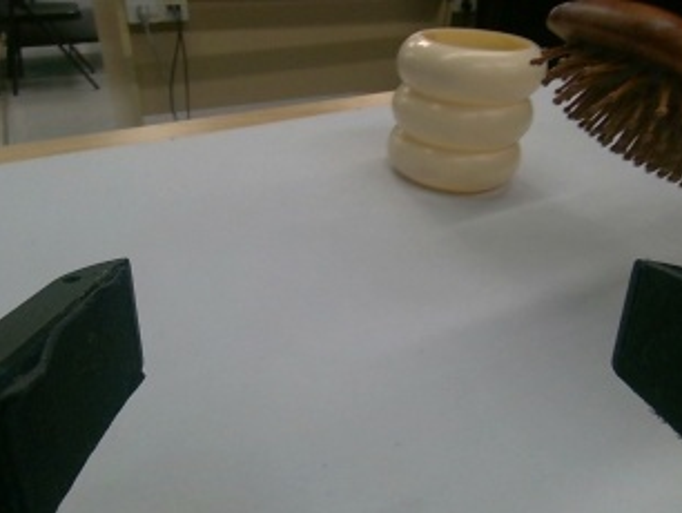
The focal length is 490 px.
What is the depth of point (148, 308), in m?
0.25
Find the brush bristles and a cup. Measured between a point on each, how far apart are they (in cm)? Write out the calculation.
Brush bristles: at (674, 123), depth ≈ 18.0 cm
Cup: at (464, 108), depth ≈ 32.7 cm
Difference in the image plane ≈ 6.5 cm
Depth difference = 32.7 - 18.0 = 14.7 cm
Distance = √(difference in the image plane² + depth difference²) = √(6.5² + 14.7²) = 16.1 cm
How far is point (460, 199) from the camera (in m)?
0.36
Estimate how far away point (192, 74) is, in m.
1.51
